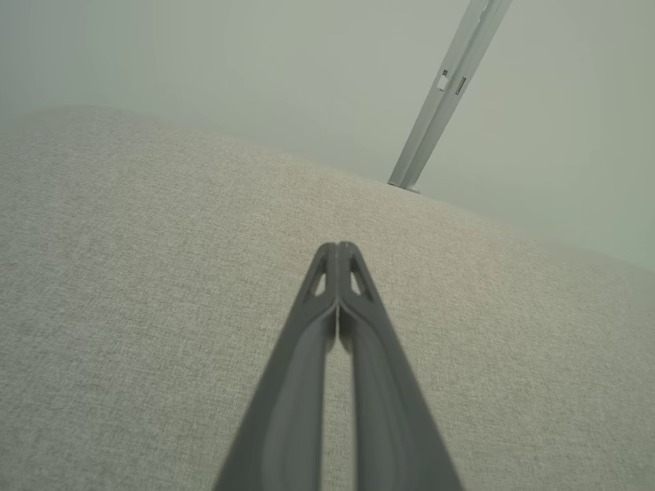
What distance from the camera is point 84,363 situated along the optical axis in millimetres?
181

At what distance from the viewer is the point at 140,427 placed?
0.554 feet

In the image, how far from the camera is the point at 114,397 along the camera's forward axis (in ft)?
0.57

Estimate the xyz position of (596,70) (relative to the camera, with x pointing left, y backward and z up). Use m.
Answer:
(-0.536, -0.631, 0.349)

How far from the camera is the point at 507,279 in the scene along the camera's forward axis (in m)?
0.35

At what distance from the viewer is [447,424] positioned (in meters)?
0.22

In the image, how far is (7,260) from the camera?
20.9 centimetres

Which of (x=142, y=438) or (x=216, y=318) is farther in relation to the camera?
(x=216, y=318)

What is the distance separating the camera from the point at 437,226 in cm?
40.6

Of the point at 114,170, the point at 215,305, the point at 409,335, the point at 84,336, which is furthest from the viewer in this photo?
the point at 114,170

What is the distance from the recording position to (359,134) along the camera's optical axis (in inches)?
28.82

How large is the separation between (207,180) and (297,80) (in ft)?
1.43

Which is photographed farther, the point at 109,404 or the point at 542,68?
the point at 542,68

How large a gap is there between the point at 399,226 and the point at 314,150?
446 millimetres

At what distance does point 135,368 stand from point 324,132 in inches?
25.30

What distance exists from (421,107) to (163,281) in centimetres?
64.2

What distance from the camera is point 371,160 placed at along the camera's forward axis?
767mm

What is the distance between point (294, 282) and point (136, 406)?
12.9 centimetres

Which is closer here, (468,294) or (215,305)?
(215,305)

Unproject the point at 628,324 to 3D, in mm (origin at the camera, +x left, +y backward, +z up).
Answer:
(-342, -369, -90)

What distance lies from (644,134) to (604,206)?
0.19 meters

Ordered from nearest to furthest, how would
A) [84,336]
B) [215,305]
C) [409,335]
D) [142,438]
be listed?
1. [142,438]
2. [84,336]
3. [215,305]
4. [409,335]

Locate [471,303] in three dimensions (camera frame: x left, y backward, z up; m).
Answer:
(-0.133, -0.308, -0.053)
